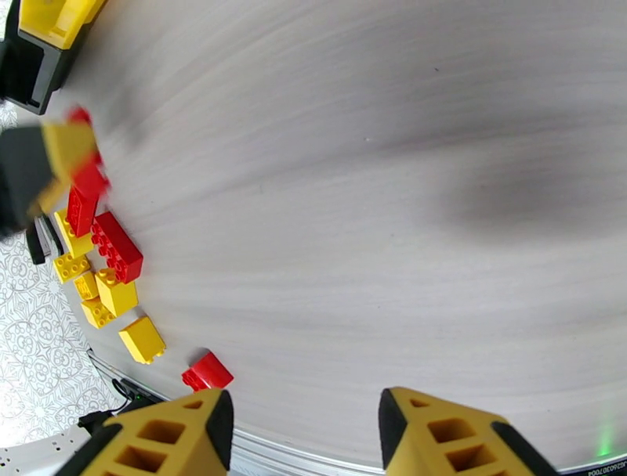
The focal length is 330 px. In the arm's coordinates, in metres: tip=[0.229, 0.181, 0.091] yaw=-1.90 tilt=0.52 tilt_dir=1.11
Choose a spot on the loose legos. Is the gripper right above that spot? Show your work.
Loose legos: pixel (116, 296)
Going straight down, the gripper lands at: (399, 285)
Error right in the picture ≈ -0.249 m
Error up in the picture ≈ -0.076 m
Picture right, in the arm's axes = (cos(yaw), sin(yaw)) = (cos(-1.90), sin(-1.90)) = (-0.323, -0.946)
Picture up, in the arm's axes = (-sin(yaw), cos(yaw)) = (0.946, -0.323)
Move = error right × picture right + error up × picture up = -0.249 × (-0.323, -0.946) + (-0.076) × (0.946, -0.323) = (0.009, 0.260) m
Target = tip + move = (0.229, 0.181) + (0.009, 0.260) = (0.238, 0.441) m
Distance to move = √(0.009² + 0.260²) = 0.260 m
Lined up (within 0.02 m)? 0.260 ≥ 0.02, so no
